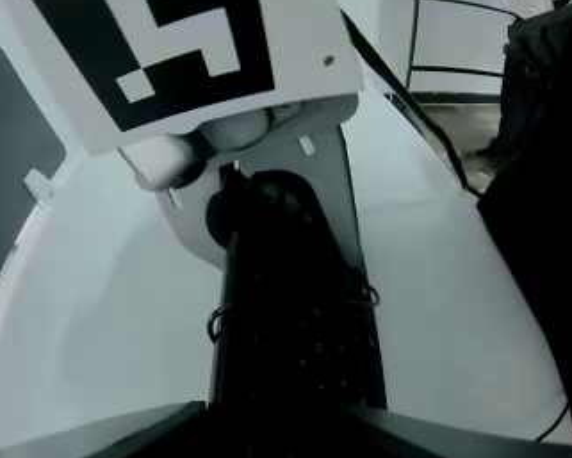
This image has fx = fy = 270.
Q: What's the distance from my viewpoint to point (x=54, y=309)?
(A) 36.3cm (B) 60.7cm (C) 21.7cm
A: (C) 21.7cm
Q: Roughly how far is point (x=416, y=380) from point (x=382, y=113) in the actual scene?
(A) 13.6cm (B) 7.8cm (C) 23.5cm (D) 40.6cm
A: (D) 40.6cm
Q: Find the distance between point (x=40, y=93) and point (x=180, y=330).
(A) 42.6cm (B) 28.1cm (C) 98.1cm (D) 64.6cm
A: (D) 64.6cm
